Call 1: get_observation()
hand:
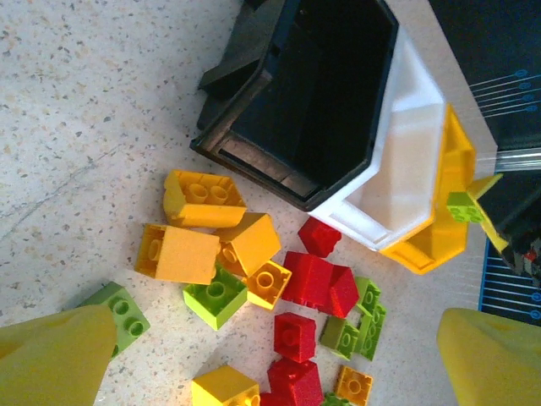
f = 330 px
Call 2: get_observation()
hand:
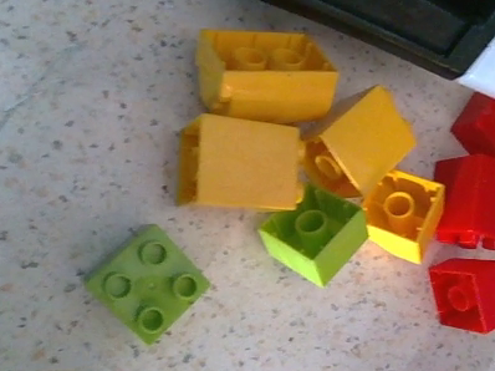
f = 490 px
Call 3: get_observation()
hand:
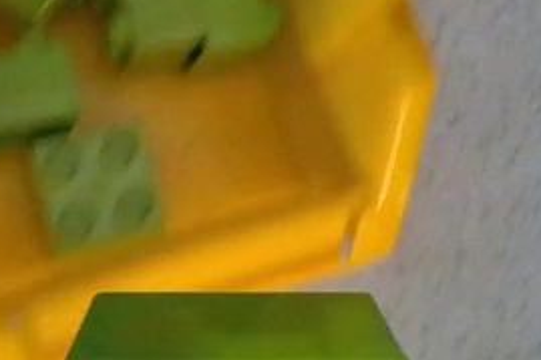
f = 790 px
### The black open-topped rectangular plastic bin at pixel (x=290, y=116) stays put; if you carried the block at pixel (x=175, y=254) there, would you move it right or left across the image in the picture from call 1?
right

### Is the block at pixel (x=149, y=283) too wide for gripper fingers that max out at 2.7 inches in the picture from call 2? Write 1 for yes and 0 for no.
0

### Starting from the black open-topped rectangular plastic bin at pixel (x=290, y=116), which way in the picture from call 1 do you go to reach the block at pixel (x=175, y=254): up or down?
down

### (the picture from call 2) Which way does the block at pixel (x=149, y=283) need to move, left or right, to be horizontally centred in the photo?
right

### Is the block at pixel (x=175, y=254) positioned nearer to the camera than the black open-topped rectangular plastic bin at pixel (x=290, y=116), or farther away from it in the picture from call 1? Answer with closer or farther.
closer

